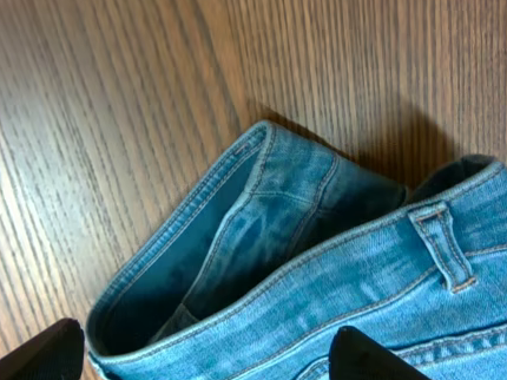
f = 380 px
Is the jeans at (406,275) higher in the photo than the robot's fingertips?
Yes
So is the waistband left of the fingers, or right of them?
Left
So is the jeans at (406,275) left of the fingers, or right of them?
Right
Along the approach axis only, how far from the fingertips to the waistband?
40 millimetres
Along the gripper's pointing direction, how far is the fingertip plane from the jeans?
51 millimetres
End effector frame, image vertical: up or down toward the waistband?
Down
